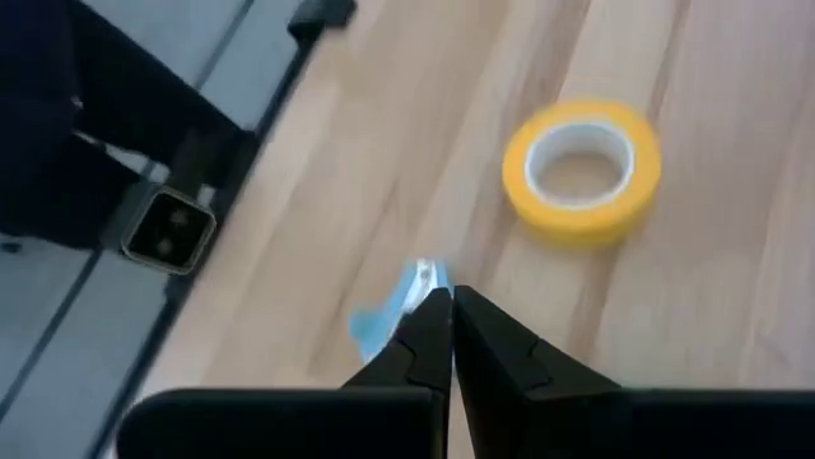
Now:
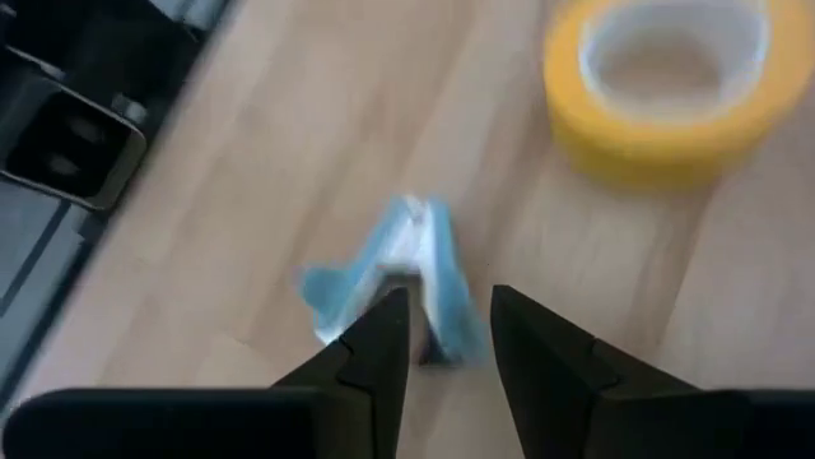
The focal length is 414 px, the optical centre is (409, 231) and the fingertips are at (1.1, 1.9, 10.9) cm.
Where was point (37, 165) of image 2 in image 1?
[149, 246]
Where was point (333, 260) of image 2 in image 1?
[368, 305]
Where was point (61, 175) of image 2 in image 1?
[163, 252]
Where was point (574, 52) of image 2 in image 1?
[522, 165]
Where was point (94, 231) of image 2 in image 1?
[178, 291]
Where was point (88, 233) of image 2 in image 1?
[172, 293]
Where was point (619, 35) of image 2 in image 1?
[551, 152]
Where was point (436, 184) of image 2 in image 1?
[437, 250]
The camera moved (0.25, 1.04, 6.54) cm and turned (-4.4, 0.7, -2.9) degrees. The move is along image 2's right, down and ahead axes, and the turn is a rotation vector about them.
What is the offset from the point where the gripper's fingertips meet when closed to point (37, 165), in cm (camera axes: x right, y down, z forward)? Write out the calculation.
Match in image 1: (149, 246)
Lens distortion: small
With the camera's turn undone = (149, 246) rotated by (4.4, -0.7, 2.9) degrees = (142, 201)
Parallax in x = 142 - 37 = 105 px
Pixels from centre = 142 - 409 = -267 px
Depth = (focal length * move right - pixels from centre * move ahead) / parallax = (414 * 0.25 - (-267) * 6.54) / 105 = (103.5 - (-1746.18)) / 105 = 1849.68 / 105 = 17.6 cm
Right of the camera: about -16.0 cm
Down from the camera: about -2.9 cm
From the fingertips = (right, down, depth) - fingertips = (-16.0, -2.9, 17.6) - (1.1, 1.9, 10.9) = (-17.1, -4.8, 6.7) cm
If I closed now, would that point be between the fingertips? no
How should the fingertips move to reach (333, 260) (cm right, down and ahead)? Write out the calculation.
Match in image 1: (368, 305)
Lens distortion: small
With the camera's turn undone = (368, 305) rotated by (4.4, -0.7, 2.9) degrees = (360, 270)
Parallax in x = 360 - 333 = 27 px
Pixels from centre = 360 - 409 = -49 px
Depth = (focal length * move right - pixels from centre * move ahead) / parallax = (414 * 0.25 - (-49) * 6.54) / 27 = (103.5 - (-320.46)) / 27 = 423.96 / 27 = 15.7 cm
Right of the camera = (x - centre x) * depth / focal length = (333 - 409) * 15.7 / 414 = -2.9 cm
Down from the camera = (y - centre y) * depth / focal length = (260 - 231) * 15.7 / 414 = 1.1 cm
From the fingertips = (right, down, depth) - fingertips = (-2.9, 1.1, 15.7) - (1.1, 1.9, 10.9) = (-4.0, -0.8, 4.8) cm
If I closed now, would that point be between the fingertips? no
